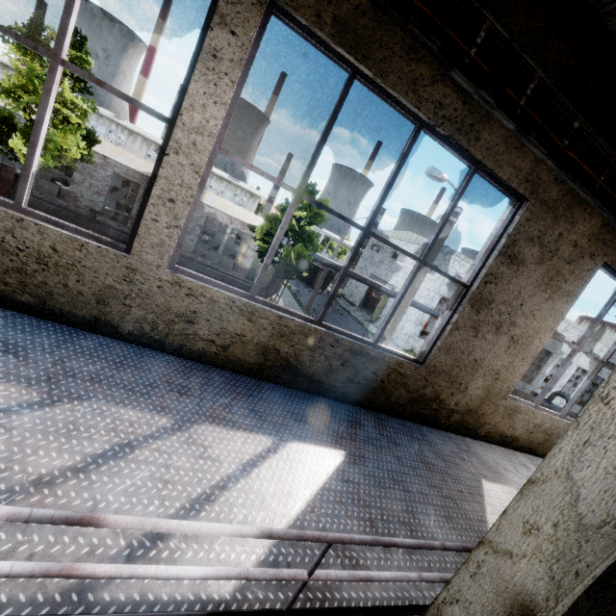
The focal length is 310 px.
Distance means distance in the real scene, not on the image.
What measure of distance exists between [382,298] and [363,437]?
33861 mm

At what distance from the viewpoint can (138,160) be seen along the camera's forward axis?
23875mm

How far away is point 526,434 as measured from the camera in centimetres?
586

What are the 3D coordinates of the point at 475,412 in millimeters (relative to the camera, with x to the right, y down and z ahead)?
(2863, 1780, 5250)

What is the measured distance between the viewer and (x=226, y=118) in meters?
2.92

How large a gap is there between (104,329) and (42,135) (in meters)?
1.82

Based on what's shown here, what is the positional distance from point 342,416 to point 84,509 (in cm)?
290

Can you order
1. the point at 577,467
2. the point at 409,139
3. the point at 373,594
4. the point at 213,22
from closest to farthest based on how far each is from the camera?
the point at 577,467, the point at 373,594, the point at 213,22, the point at 409,139

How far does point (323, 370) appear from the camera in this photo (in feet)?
13.6

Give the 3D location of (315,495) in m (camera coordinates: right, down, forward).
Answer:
(0.06, 1.58, 2.60)

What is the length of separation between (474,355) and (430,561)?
3.06m

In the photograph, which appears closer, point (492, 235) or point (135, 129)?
point (492, 235)

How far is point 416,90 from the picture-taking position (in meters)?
3.21

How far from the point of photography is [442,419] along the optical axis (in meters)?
5.09

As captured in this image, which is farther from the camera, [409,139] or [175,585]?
[409,139]

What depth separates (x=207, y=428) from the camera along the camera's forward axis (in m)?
2.73

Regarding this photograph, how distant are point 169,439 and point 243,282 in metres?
20.2

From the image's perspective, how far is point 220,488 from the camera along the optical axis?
2.24 metres

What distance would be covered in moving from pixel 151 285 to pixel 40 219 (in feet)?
3.52

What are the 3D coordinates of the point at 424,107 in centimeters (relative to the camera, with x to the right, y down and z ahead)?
(125, -214, 329)

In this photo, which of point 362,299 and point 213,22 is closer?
point 213,22

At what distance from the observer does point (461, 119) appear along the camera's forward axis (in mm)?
3436

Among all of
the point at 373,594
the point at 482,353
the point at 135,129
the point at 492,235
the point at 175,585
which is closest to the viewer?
the point at 175,585
